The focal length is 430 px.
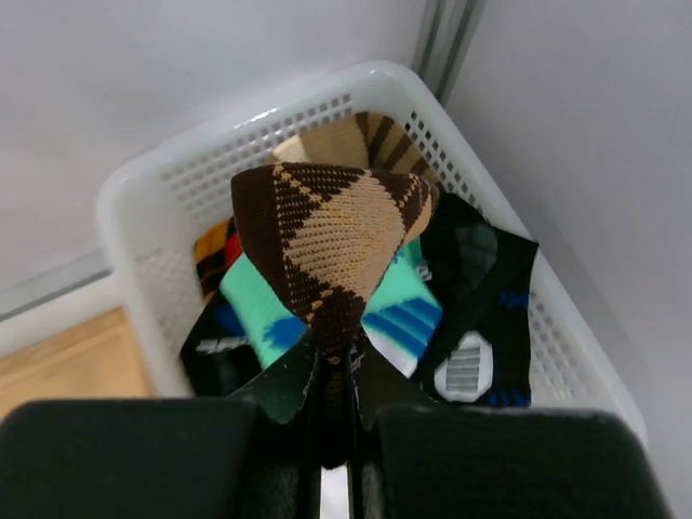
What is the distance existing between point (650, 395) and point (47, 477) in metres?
0.37

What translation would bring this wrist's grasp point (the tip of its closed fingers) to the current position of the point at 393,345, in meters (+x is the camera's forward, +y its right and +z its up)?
(0.134, 0.035, -0.035)

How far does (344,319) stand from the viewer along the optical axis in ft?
0.34

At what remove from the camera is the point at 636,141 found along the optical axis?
9.06 inches

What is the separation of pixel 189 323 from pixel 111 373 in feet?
0.35

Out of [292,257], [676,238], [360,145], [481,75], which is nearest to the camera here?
[292,257]

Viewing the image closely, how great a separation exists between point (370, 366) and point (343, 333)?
0.042 ft

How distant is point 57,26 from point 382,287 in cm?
23.3

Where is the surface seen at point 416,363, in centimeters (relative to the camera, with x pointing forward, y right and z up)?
(28.1, 4.7, -6.7)

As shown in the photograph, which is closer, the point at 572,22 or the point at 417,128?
the point at 572,22

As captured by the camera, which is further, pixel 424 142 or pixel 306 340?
pixel 424 142

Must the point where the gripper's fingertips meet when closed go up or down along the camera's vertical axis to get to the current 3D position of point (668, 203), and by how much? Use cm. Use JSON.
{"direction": "up", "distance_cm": 5.2}

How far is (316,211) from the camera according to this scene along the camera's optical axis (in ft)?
0.33

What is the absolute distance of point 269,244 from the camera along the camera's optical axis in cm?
10.0

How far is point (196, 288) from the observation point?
35.2 centimetres

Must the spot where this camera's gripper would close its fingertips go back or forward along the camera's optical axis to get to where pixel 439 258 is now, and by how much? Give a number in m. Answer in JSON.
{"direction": "forward", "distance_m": 0.151}

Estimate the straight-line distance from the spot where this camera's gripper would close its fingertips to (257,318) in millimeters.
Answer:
148

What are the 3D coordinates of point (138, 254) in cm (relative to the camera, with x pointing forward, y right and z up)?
(30.3, -14.9, 0.6)

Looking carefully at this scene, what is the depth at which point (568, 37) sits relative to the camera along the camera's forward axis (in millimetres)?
242

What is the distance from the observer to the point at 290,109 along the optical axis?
329 mm

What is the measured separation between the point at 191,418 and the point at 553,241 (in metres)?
0.34

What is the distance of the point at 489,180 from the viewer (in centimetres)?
30.8

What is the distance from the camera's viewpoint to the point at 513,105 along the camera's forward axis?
0.31 metres

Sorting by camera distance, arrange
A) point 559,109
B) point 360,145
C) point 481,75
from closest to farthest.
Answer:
point 559,109 < point 481,75 < point 360,145

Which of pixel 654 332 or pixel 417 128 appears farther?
pixel 417 128

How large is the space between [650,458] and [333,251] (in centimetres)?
36.4

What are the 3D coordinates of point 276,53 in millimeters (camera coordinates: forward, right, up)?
(293, -48, 146)
